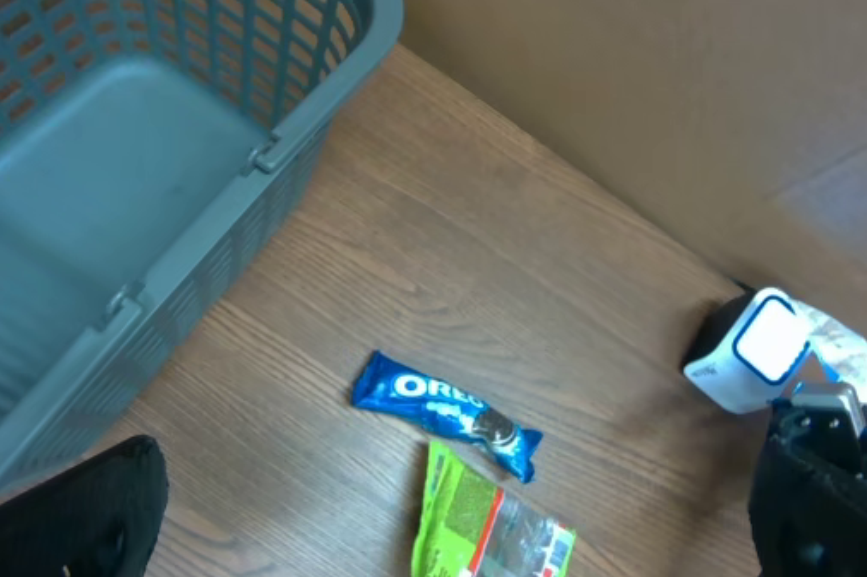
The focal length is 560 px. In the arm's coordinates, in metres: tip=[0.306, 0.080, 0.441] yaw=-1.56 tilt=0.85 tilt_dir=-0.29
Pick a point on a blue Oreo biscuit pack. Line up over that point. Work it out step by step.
Blue Oreo biscuit pack: at (398, 391)
Spot straight below the gripper: (289, 470)
Error right in the picture ≈ 0.088 m
Error up in the picture ≈ 0.071 m
Picture right, in the arm's axes = (cos(yaw), sin(yaw)) = (cos(-1.56), sin(-1.56)) = (0.011, -1.000)
Picture up, in the arm's axes = (-sin(yaw), cos(yaw)) = (1.000, 0.011)
Move = error right × picture right + error up × picture up = 0.088 × (0.011, -1.000) + 0.071 × (1.000, 0.011) = (0.072, -0.087) m
New position = tip + move = (0.306, 0.080) + (0.072, -0.087) = (0.378, -0.007) m
Length of the move = √(0.072² + (-0.087)²) = 0.113 m
Lined up before the move (within 0.02 m)? 0.113 ≥ 0.02, so no
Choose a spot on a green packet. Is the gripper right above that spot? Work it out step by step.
Green packet: at (489, 538)
Spot straight below the gripper: (289, 470)
Error right in the picture ≈ 0.175 m
Error up in the picture ≈ -0.055 m
Picture right, in the arm's axes = (cos(yaw), sin(yaw)) = (cos(-1.56), sin(-1.56)) = (0.011, -1.000)
Picture up, in the arm's axes = (-sin(yaw), cos(yaw)) = (1.000, 0.011)
Move = error right × picture right + error up × picture up = 0.175 × (0.011, -1.000) + (-0.055) × (1.000, 0.011) = (-0.053, -0.176) m
New position = tip + move = (0.306, 0.080) + (-0.053, -0.176) = (0.253, -0.096) m
Length of the move = √((-0.053)² + (-0.176)²) = 0.184 m
Lined up (within 0.02 m)? 0.184 ≥ 0.02, so no
